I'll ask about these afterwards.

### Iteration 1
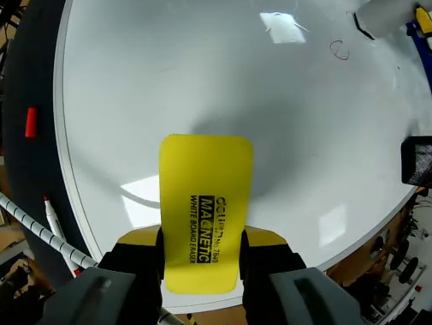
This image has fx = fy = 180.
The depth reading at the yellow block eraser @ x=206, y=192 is 90 millimeters.

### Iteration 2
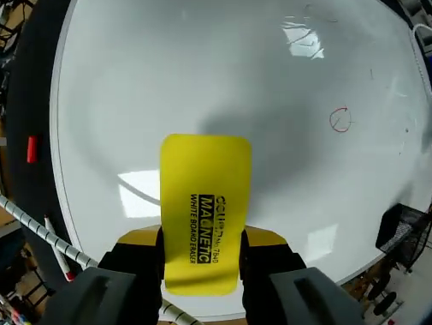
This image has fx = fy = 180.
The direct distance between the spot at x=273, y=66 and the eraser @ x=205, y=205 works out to 155 millimeters.
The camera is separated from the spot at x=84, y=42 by 143 millimeters.
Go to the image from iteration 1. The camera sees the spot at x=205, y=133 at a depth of 153 millimeters.
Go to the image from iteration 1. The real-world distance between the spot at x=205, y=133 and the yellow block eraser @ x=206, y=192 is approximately 75 millimeters.
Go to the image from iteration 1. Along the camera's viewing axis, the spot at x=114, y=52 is 137 millimeters out.
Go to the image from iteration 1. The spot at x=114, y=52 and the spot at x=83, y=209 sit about 167 millimeters from each other.
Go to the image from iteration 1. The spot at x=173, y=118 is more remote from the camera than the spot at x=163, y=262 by 61 millimeters.
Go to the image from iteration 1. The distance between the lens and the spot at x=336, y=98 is 162 millimeters.
